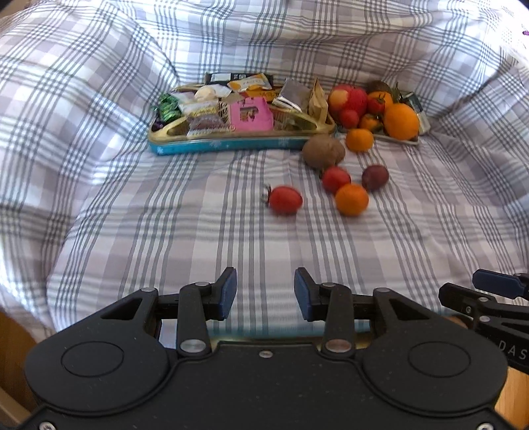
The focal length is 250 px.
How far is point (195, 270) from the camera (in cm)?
23.1
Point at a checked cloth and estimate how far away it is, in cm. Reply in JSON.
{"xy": [101, 218], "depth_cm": 26.0}
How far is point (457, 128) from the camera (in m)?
0.395
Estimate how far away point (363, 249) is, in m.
0.254
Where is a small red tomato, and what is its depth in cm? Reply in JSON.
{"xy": [335, 176], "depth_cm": 29.3}
